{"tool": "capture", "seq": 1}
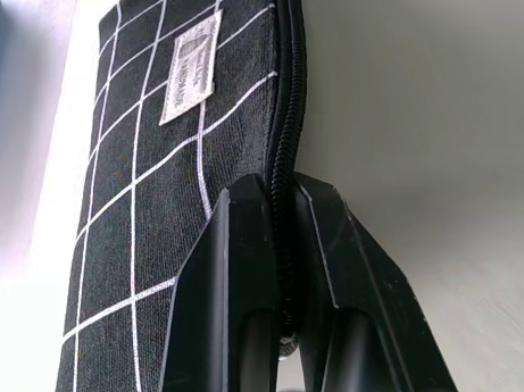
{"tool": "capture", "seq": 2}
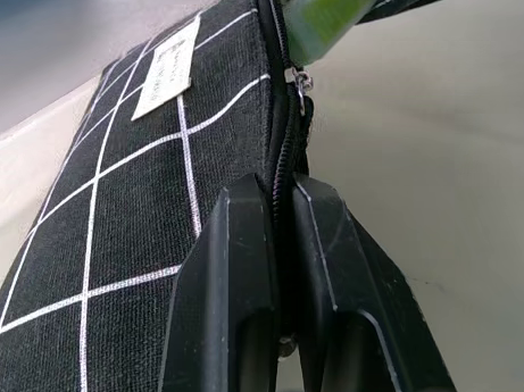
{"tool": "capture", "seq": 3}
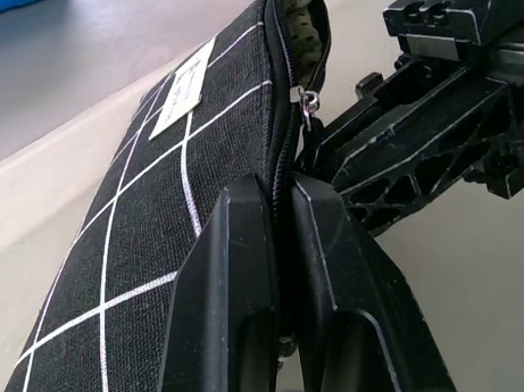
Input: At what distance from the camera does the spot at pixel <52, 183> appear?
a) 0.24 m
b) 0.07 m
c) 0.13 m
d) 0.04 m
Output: a
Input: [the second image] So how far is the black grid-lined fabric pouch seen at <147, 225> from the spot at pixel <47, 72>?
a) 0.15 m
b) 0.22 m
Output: b
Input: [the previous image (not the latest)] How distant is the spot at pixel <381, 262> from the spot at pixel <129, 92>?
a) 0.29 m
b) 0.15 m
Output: b
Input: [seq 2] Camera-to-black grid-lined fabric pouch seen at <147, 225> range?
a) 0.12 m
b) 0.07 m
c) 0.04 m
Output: a
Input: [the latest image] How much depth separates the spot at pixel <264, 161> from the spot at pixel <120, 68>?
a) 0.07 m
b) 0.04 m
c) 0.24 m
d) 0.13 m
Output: c
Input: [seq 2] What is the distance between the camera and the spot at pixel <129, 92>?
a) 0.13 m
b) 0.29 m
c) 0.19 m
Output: c
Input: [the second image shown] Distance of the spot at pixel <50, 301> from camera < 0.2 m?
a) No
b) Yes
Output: b
